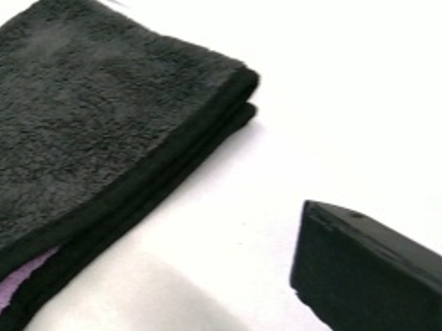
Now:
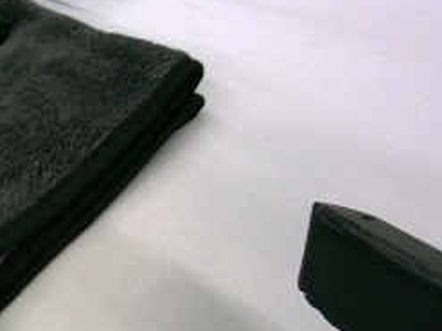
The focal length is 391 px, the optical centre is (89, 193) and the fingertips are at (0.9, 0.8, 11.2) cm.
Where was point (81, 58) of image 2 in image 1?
[136, 59]
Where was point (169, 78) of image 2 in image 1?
[227, 87]
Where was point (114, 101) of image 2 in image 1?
[169, 105]
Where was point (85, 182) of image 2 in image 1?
[140, 182]
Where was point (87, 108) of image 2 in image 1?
[142, 110]
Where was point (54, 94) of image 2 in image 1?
[110, 93]
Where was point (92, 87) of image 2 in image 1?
[147, 89]
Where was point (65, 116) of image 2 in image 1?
[121, 115]
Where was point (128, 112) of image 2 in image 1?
[185, 118]
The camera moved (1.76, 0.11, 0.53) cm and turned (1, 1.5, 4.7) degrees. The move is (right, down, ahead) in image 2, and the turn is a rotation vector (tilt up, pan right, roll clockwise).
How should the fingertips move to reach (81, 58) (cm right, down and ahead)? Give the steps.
Match in image 1: (136, 59)
Lens distortion: small
With the camera's turn undone = (136, 59) rotated by (-1, -1.5, -4.7) degrees = (115, 64)
Disparity in x = 115 − 81 = 34 px
Pixels from centre = 115 − 89 = 26 px
Depth = (focal length × move right − pixels from centre × move ahead) / disparity = (391 × 1.76 − 26 × 0.53) / 34 = (688.16 − 13.78) / 34 = 674.38 / 34 = 19.8 cm
Right of the camera = (x − centre x) × depth / focal length = (81 − 89) × 19.8 / 391 = -0.4 cm
Down from the camera = (y − centre y) × depth / focal length = (58 − 193) × 19.8 / 391 = -6.8 cm
From the fingertips = (right, down, depth) − fingertips = (-0.4, -6.8, 19.8) − (0.9, 0.8, 11.2) = (-1.3, -7.6, 8.6) cm
Between the fingers? no
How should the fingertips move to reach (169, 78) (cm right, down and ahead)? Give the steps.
Match in image 1: (227, 87)
Lens distortion: small
With the camera's turn undone = (227, 87) rotated by (-1, -1.5, -4.7) degrees = (206, 85)
Disparity in x = 206 − 169 = 37 px
Pixels from centre = 206 − 89 = 117 px
Depth = (focal length × move right − pixels from centre × move ahead) / disparity = (391 × 1.76 − 117 × 0.53) / 37 = (688.16 − 62.01) / 37 = 626.15 / 37 = 16.9 cm
Right of the camera = (x − centre x) × depth / focal length = (169 − 89) × 16.9 / 391 = 3.5 cm
Down from the camera = (y − centre y) × depth / focal length = (78 − 193) × 16.9 / 391 = -5.0 cm
From the fingertips = (right, down, depth) − fingertips = (3.5, -5.0, 16.9) − (0.9, 0.8, 11.2) = (2.6, -5.8, 5.7) cm
Between the fingers? no
